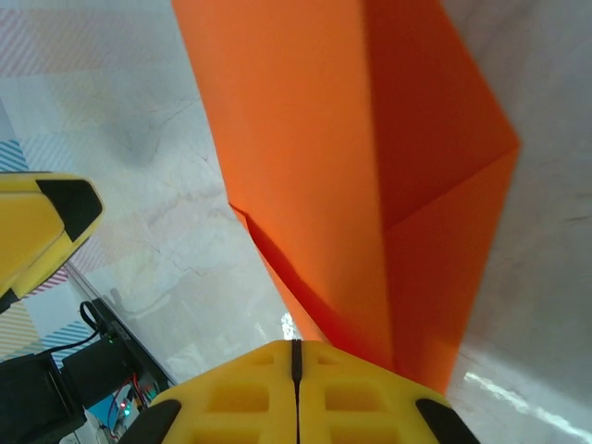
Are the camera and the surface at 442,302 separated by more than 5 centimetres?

Yes.

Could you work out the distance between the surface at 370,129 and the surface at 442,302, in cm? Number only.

4.6

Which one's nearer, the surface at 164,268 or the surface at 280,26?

surface at 280,26

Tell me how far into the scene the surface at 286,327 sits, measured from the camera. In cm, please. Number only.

15.5

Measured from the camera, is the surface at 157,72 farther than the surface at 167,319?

No.

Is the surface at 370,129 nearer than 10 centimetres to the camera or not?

Yes.

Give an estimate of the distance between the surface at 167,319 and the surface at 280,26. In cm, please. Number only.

24.6

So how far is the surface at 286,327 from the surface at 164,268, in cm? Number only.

12.3

